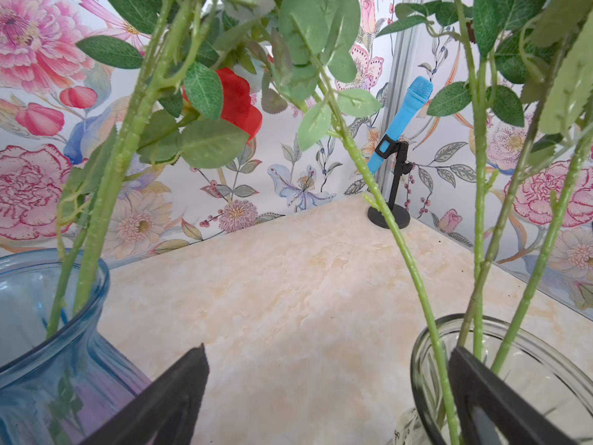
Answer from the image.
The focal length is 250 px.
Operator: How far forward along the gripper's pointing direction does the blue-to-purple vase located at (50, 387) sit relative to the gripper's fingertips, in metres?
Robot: around 0.026 metres
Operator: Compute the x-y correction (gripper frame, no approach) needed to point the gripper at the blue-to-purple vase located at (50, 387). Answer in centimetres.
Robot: left: 15.9 centimetres, down: 5.8 centimetres
